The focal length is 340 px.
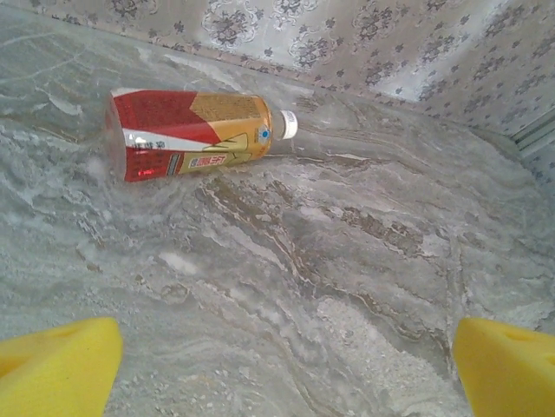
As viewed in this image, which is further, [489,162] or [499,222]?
[489,162]

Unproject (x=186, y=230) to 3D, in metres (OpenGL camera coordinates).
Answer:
(-0.085, -0.019, -0.304)

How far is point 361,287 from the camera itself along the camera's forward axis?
1.173 feet

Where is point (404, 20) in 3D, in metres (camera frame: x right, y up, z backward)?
(0.159, 0.245, -0.438)

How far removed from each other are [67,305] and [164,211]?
10.4 cm

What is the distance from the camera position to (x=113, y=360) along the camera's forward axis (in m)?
0.090

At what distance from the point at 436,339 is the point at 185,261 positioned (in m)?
0.280

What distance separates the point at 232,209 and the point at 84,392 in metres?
0.260

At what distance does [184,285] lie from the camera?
0.924 feet

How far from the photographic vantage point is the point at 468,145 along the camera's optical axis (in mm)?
597

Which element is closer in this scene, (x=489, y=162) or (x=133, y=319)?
(x=133, y=319)

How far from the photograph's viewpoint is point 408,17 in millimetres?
435

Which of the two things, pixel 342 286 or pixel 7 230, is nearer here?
pixel 7 230

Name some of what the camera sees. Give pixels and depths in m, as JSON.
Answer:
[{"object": "bottle", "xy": [191, 135], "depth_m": 0.278}]

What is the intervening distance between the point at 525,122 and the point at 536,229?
25.7cm

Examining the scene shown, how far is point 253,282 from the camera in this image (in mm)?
309

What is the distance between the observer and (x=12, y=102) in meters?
0.290

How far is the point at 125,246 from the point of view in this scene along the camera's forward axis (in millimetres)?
276
